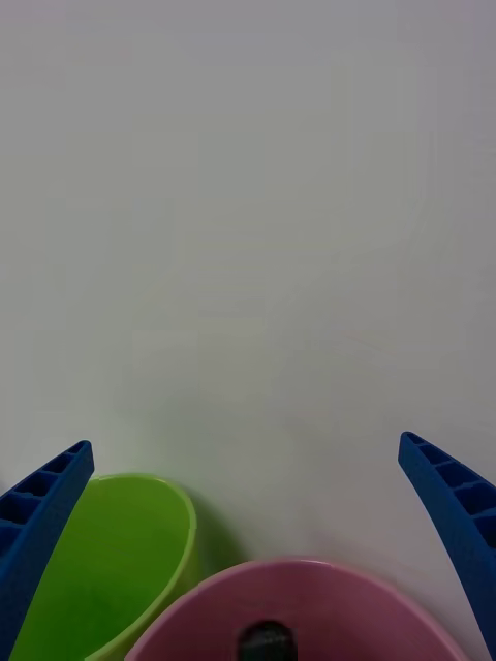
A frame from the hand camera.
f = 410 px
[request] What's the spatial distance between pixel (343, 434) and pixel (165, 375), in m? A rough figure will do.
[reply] 0.14 m.
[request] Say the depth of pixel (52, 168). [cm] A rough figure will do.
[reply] 30 cm.
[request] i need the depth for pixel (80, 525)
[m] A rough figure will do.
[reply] 0.34 m.
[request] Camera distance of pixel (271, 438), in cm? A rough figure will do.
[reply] 25 cm.
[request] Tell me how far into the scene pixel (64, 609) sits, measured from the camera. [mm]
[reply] 328 mm.
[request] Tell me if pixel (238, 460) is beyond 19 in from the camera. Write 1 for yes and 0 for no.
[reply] 0
